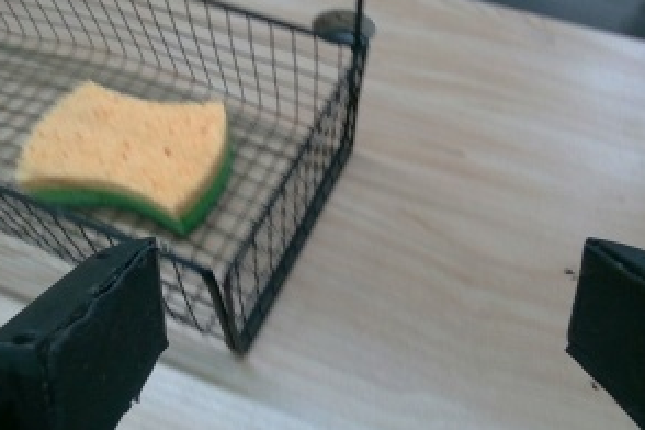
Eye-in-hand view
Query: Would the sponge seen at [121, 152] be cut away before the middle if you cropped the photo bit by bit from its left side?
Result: yes
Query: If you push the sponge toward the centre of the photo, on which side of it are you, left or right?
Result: left
